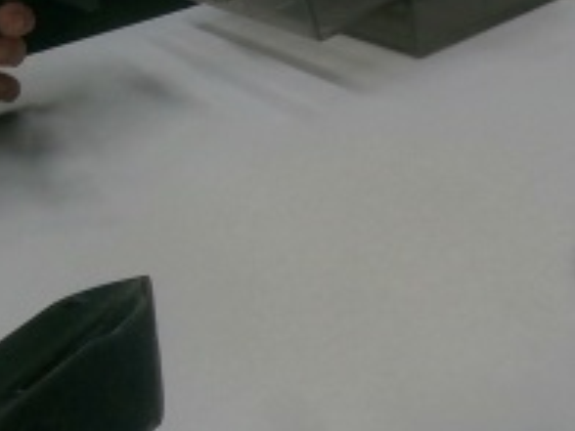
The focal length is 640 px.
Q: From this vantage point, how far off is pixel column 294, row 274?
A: about 0.246m
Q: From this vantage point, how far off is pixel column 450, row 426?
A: about 0.170m
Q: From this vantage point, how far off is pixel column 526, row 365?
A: about 0.180m
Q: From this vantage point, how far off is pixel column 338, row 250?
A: about 0.251m
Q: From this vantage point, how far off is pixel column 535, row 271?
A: about 0.213m
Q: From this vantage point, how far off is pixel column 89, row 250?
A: about 0.295m
